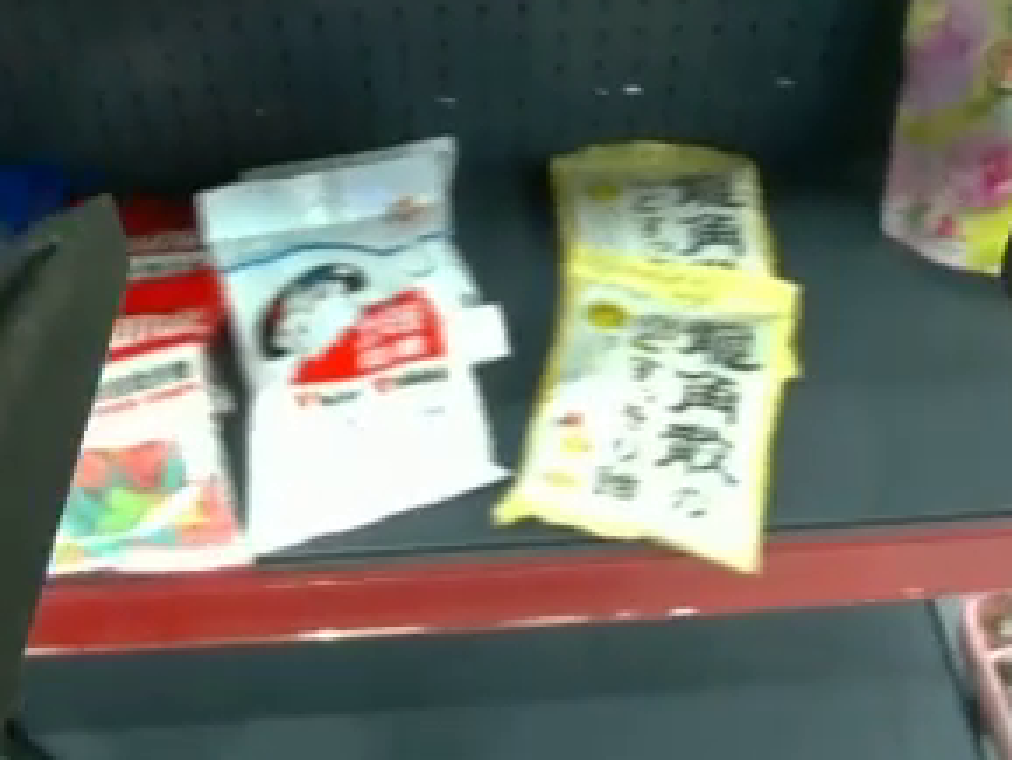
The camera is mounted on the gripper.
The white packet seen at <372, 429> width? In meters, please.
0.124
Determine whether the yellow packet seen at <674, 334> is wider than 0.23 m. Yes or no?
no
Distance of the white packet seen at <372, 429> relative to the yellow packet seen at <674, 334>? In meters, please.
0.183
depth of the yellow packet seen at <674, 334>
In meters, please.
0.667
